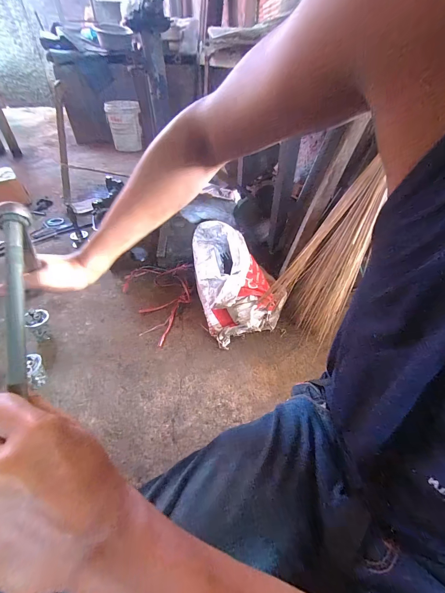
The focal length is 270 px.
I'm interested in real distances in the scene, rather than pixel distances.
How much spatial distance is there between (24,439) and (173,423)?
0.58m

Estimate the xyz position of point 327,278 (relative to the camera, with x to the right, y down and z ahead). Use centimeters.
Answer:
(33.3, -5.8, 84.3)

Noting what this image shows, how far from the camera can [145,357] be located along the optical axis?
826mm

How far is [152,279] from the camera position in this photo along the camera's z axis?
1.10 meters

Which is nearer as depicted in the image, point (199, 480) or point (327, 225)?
point (199, 480)

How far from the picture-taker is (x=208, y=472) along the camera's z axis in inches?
10.45

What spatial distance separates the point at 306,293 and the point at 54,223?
142.5 cm

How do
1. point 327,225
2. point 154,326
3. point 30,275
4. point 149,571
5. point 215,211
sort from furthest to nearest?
point 215,211 > point 154,326 > point 327,225 > point 30,275 > point 149,571

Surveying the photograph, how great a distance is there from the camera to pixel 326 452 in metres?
0.30

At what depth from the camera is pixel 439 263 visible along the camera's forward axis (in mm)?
165

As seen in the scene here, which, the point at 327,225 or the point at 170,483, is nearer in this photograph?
the point at 170,483

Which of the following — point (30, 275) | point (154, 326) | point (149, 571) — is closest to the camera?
point (149, 571)

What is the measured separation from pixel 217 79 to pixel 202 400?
1.53 meters

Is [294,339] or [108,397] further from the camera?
[294,339]

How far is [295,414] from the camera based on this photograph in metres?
0.35

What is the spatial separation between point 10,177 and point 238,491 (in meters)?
2.22

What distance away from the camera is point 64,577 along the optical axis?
5.92 inches

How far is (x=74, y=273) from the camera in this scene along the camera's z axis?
0.36 metres

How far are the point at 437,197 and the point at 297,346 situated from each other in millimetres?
754

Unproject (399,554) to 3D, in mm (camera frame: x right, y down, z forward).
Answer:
(156, 227, 233)

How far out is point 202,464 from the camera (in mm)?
274

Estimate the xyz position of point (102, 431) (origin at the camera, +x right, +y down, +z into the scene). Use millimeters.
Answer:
(-299, 337, 663)

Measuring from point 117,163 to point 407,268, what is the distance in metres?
2.61
